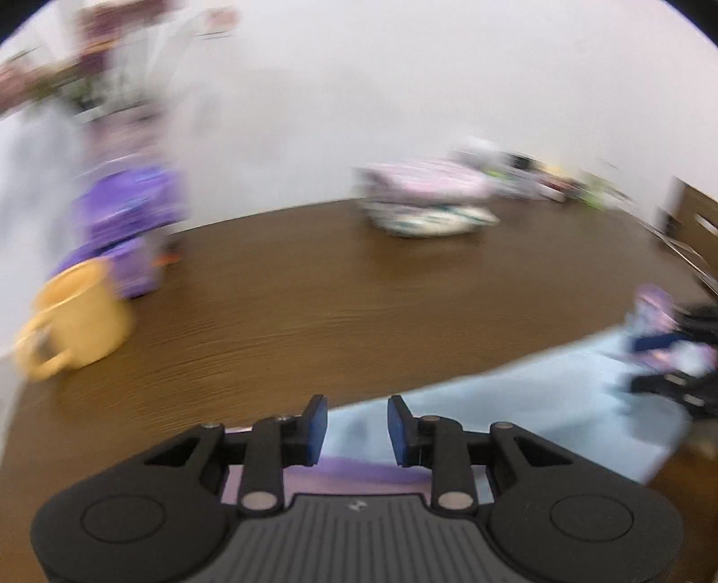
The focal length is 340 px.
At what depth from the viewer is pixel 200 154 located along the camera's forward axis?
490mm

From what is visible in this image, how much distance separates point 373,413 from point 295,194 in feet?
1.67

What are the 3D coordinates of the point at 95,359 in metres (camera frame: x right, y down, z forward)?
(-0.271, 0.038, 0.263)

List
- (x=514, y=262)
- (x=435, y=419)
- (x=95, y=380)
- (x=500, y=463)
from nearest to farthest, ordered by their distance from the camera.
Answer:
(x=500, y=463)
(x=435, y=419)
(x=95, y=380)
(x=514, y=262)

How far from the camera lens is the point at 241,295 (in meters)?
0.34

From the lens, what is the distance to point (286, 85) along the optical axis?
0.47 metres

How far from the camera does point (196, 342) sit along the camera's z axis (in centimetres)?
28.5

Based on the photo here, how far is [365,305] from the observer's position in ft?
1.06

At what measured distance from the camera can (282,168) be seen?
1.856 ft

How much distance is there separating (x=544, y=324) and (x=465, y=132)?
0.56 meters

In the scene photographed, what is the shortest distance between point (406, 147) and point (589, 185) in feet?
1.89

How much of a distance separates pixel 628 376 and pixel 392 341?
8.85 inches

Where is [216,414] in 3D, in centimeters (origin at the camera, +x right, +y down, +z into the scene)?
(-10.4, 6.7, 22.3)

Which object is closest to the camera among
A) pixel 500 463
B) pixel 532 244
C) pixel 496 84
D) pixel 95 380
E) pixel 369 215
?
pixel 500 463

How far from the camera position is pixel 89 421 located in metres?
0.21

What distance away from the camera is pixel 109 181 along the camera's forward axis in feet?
0.95

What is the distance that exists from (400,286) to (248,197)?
1.278 feet

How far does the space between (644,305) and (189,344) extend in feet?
1.73

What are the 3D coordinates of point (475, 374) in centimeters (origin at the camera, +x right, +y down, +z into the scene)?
(9.1, 4.0, 24.8)

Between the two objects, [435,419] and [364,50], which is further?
[364,50]

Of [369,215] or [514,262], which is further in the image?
[369,215]

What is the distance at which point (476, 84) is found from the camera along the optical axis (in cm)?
57.0

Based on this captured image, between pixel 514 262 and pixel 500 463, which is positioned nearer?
pixel 500 463
